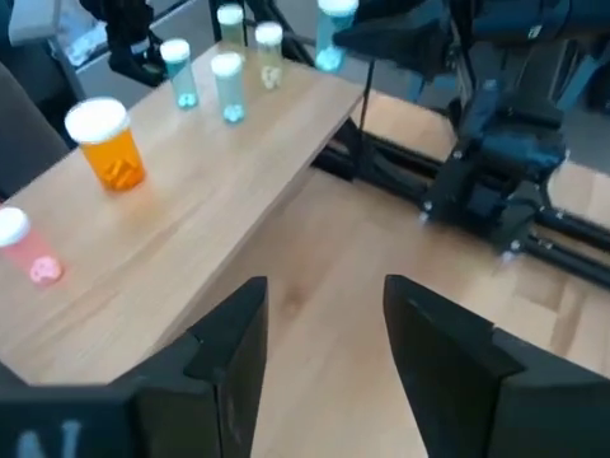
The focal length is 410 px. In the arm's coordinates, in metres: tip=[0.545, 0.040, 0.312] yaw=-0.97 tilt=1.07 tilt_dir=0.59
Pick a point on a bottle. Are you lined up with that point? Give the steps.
Bottle: at (225, 64)
Going straight down, the gripper lands at: (309, 449)
Offset right in the image ≈ -0.071 m
Offset up in the image ≈ 0.301 m
Image right, in the arm's axes = (cos(yaw), sin(yaw)) = (cos(-0.97), sin(-0.97)) = (0.565, -0.825)
Image up, in the arm's axes = (-sin(yaw), cos(yaw)) = (0.825, 0.565)
Move = offset right · image right + offset up · image up = -0.071 · (0.565, -0.825) + 0.301 · (0.825, 0.565) = (0.208, 0.229) m
Target = tip + move = (0.545, 0.040) + (0.208, 0.229) = (0.753, 0.269) m
Length of the move = √(0.208² + 0.229²) = 0.309 m
Lined up (within 0.02 m)? 0.309 ≥ 0.02, so no
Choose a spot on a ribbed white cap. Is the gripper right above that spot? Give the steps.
Ribbed white cap: at (95, 122)
Going straight down, the gripper lands at: (309, 449)
Offset right in the image ≈ -0.160 m
Offset up in the image ≈ 0.205 m
Image right, in the arm's axes = (cos(yaw), sin(yaw)) = (cos(-0.97), sin(-0.97)) = (0.565, -0.825)
Image up, in the arm's axes = (-sin(yaw), cos(yaw)) = (0.825, 0.565)
Move = offset right · image right + offset up · image up = -0.160 · (0.565, -0.825) + 0.205 · (0.825, 0.565) = (0.079, 0.248) m
Target = tip + move = (0.545, 0.040) + (0.079, 0.248) = (0.624, 0.288) m
Length of the move = √(0.079² + 0.248²) = 0.260 m
Lined up (within 0.02 m)? 0.260 ≥ 0.02, so no
